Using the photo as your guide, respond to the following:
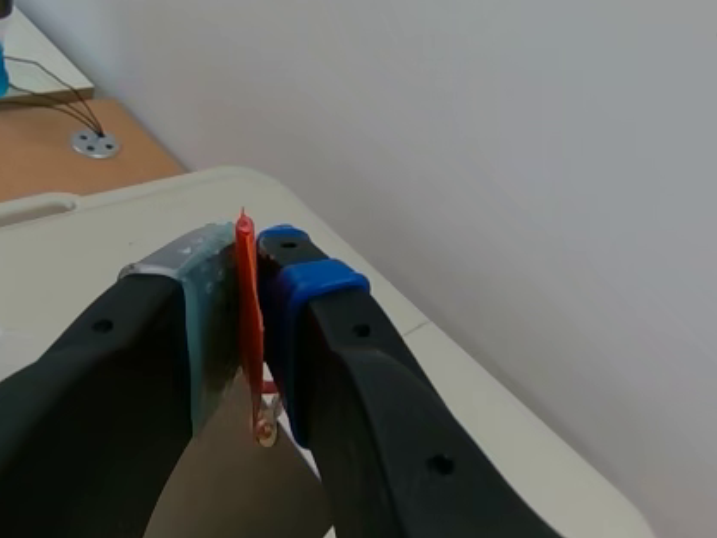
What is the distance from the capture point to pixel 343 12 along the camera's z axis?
76.7 cm

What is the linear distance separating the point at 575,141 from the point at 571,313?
17.6 cm

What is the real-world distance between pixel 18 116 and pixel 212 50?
33.7 centimetres

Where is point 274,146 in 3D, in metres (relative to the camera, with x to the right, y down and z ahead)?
(-0.116, -0.167, 0.910)

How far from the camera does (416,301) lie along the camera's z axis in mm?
832

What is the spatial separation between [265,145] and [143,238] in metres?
0.360

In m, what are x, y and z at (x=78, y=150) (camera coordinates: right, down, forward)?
(-0.426, -0.180, 0.990)

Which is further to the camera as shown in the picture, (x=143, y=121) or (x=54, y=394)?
(x=143, y=121)

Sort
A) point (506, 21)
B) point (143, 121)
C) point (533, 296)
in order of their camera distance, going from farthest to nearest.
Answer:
point (143, 121) > point (533, 296) > point (506, 21)

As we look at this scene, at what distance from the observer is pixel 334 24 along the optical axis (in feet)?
2.559

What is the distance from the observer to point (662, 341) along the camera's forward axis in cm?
65.5

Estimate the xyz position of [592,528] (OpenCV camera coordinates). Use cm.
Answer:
(18.0, 20.0, 53.7)

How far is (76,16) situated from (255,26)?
17.97 inches

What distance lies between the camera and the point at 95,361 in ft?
0.260

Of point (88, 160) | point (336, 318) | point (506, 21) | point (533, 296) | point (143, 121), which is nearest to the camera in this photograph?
point (336, 318)

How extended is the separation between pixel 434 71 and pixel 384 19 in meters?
0.085

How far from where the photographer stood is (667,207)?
61.4cm

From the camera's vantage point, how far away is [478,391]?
606 millimetres

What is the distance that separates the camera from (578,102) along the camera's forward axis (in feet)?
2.077

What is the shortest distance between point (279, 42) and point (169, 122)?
0.290 metres

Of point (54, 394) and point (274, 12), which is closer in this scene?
point (54, 394)

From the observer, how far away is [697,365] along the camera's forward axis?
0.642m

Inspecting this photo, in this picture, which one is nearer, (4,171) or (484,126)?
(484,126)
